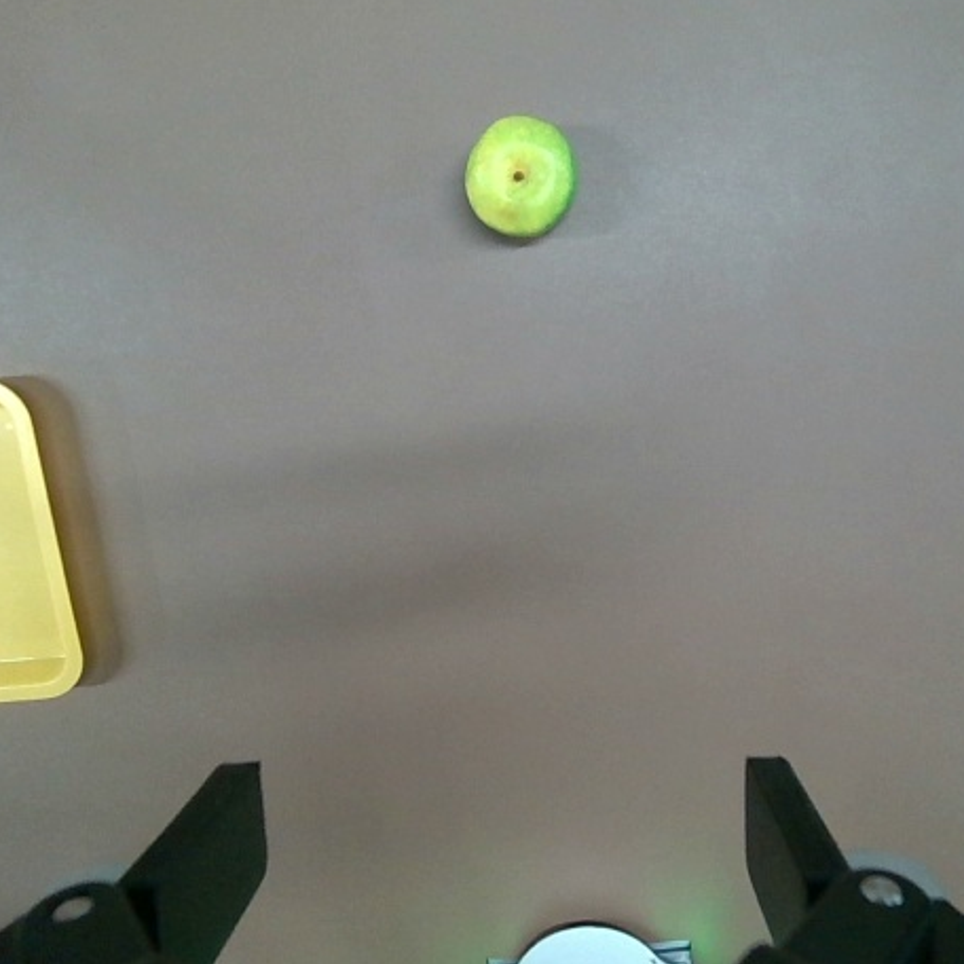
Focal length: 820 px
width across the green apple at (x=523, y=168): 7 cm
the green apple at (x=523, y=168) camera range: 54 cm
